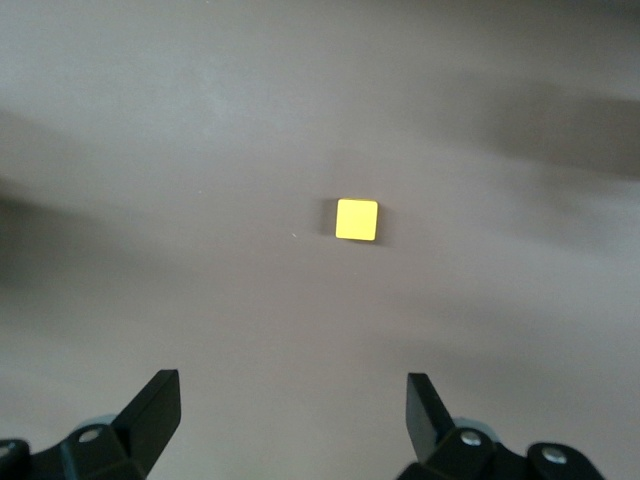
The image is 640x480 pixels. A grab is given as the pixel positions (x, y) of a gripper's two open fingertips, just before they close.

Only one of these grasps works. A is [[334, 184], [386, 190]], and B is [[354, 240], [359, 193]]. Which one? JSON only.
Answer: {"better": "B", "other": "slips"}

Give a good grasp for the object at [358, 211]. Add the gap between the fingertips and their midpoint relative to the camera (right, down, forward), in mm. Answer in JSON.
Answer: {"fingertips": [[331, 215], [383, 220]], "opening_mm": 69, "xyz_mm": [46, -31, 512]}

